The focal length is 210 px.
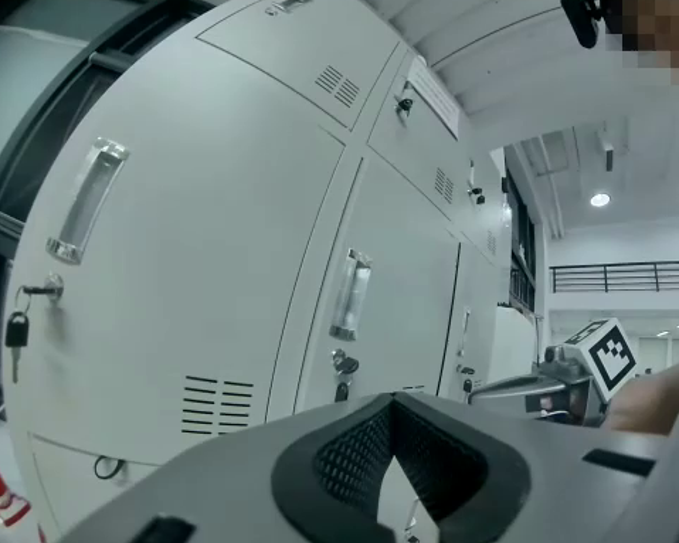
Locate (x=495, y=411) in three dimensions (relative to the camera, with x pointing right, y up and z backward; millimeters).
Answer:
(156, -145, -154)

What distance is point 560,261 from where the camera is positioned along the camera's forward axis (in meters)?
4.033

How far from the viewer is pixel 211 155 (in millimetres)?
207

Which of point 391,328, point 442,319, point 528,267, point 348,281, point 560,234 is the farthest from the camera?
point 560,234

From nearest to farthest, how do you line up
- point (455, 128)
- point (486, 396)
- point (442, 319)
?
point (486, 396) → point (442, 319) → point (455, 128)

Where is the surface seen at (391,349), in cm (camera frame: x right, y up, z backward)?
(7.6, -11.7, -29.9)

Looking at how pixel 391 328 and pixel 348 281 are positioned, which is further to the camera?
pixel 391 328

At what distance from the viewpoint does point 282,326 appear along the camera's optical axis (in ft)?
0.754

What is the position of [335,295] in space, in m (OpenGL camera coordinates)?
(-0.006, -0.029, -0.259)

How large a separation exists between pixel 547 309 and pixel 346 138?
21.258 feet

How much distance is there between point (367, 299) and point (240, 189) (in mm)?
201

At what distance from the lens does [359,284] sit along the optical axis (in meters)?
0.278

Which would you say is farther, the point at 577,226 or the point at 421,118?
the point at 577,226

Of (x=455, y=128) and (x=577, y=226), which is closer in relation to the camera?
(x=455, y=128)

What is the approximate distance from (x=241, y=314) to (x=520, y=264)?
4.417 meters

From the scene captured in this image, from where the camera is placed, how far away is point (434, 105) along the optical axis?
44.8 centimetres

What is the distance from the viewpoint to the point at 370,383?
0.271m

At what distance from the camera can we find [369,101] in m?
0.331

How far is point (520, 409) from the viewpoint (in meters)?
0.137

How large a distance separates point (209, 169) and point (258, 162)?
2.12 inches

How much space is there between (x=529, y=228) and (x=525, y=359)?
17.761ft

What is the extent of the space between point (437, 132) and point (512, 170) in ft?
15.807

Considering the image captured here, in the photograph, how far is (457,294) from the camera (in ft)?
1.351
